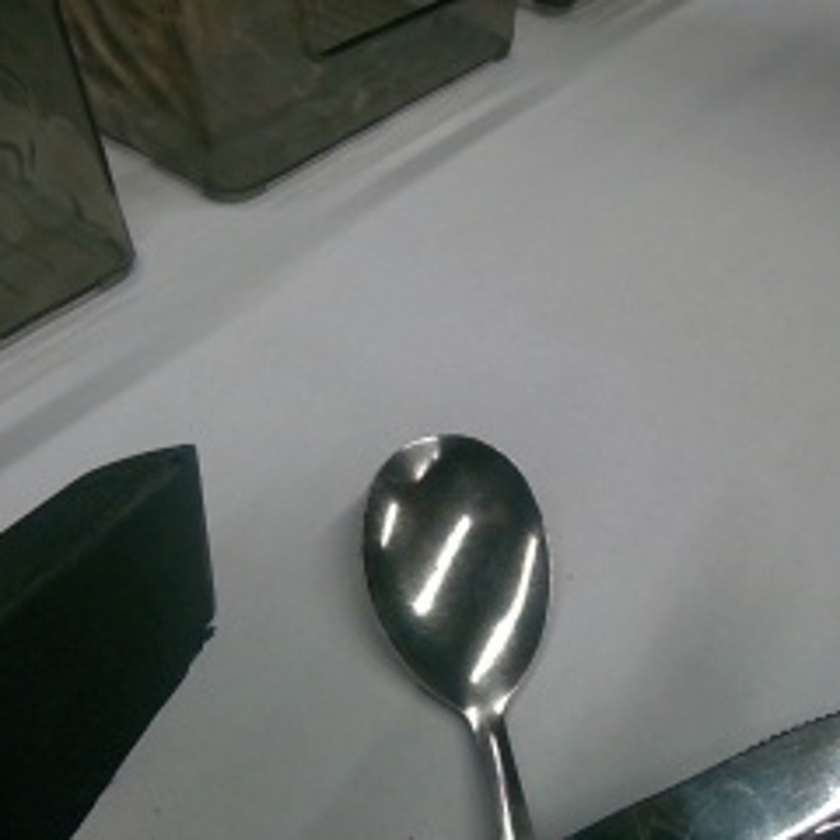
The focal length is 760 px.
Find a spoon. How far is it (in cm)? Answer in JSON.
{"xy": [453, 523], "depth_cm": 14.5}
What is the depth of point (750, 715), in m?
0.137
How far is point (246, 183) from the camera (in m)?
0.218
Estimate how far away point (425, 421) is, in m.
0.175
